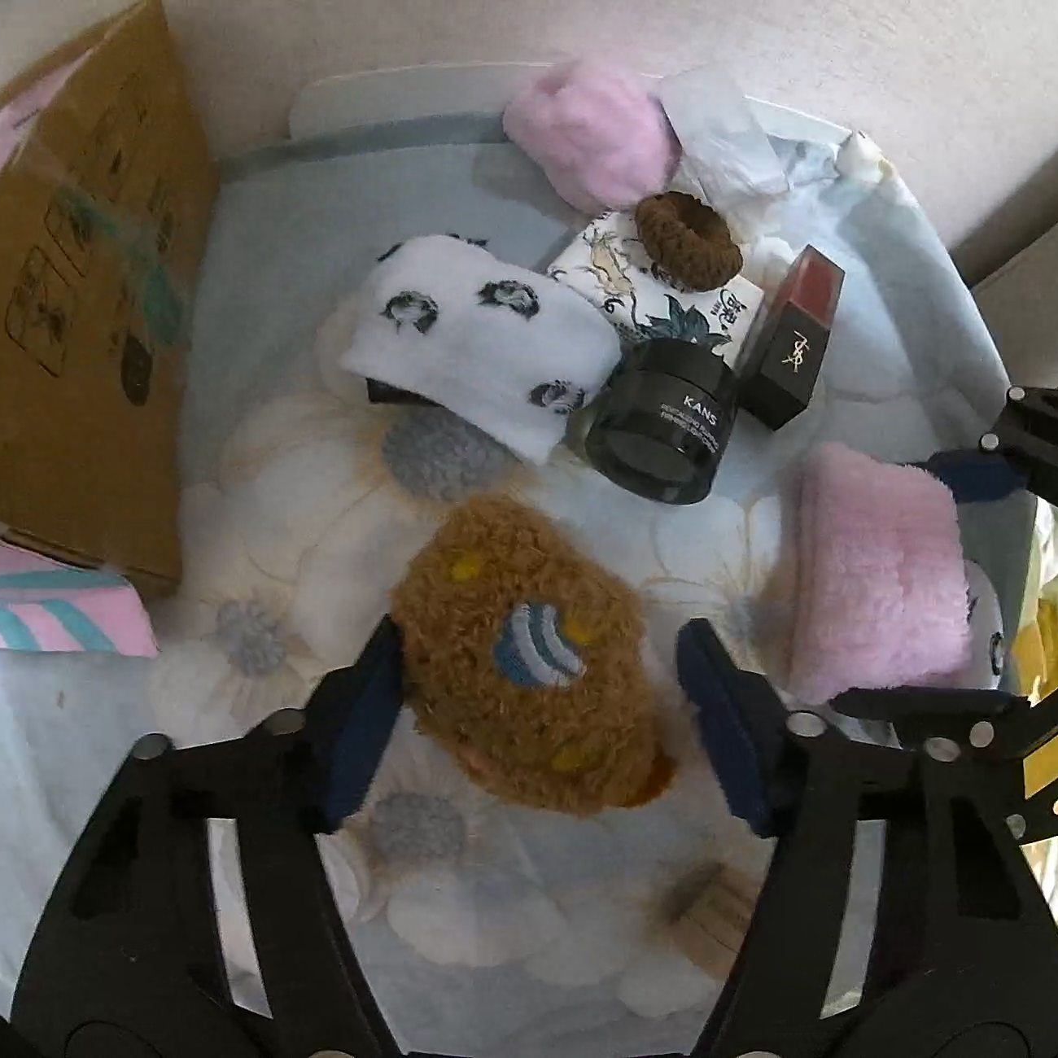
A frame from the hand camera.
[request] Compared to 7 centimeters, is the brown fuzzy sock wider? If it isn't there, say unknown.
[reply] no
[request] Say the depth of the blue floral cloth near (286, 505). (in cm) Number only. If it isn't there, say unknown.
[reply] 13.3
